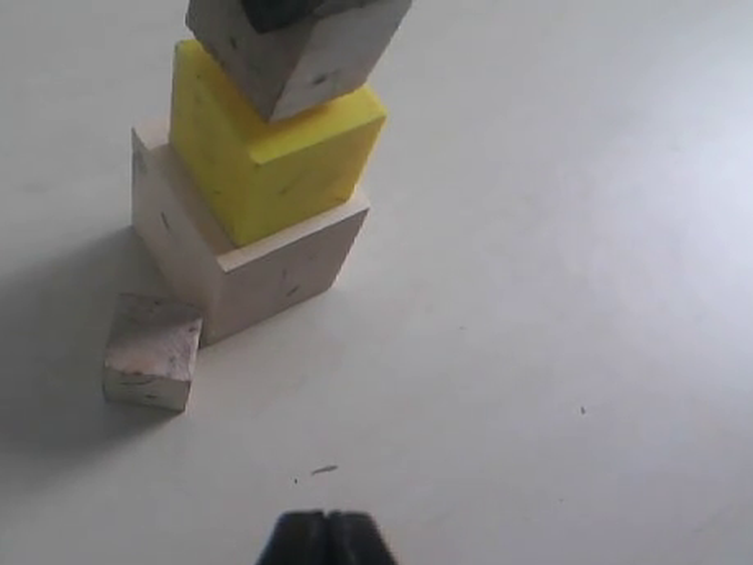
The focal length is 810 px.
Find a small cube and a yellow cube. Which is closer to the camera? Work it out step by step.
Small cube: at (155, 335), depth ≈ 36.2 cm
Yellow cube: at (268, 176), depth ≈ 30.4 cm
Compare the depths: 30.4 < 36.2
Closer to the camera: yellow cube
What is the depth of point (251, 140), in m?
0.294
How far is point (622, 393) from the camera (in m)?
0.451
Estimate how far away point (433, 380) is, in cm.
42.8
